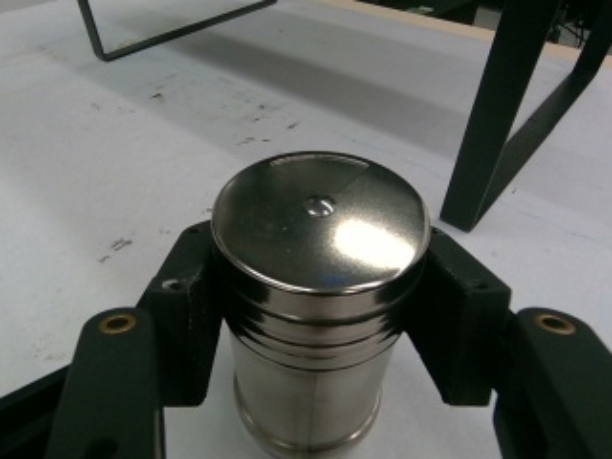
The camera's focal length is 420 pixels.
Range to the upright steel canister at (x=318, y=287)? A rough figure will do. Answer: Estimated at 0.06 metres.
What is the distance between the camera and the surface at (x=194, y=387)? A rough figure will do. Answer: Roughly 0.07 metres from the viewpoint.
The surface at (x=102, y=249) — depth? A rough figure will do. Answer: Looks like 0.18 metres.
